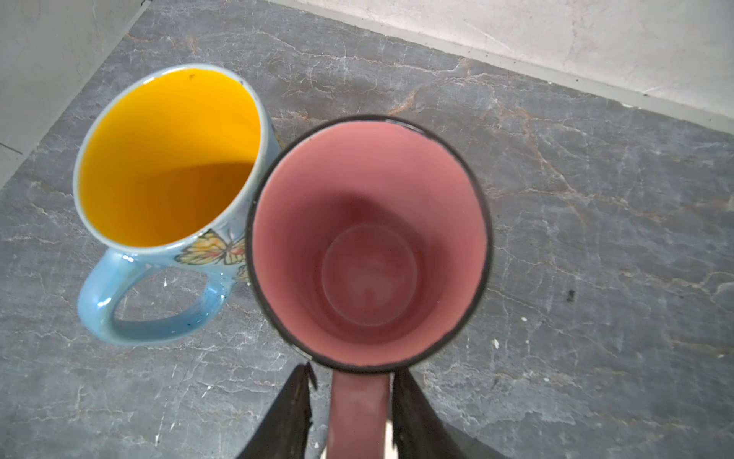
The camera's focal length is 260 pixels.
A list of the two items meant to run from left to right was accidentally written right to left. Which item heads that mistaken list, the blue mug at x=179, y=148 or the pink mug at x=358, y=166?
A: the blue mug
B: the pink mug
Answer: B
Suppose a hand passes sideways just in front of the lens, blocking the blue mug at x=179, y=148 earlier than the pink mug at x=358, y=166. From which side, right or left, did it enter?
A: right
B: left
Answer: B
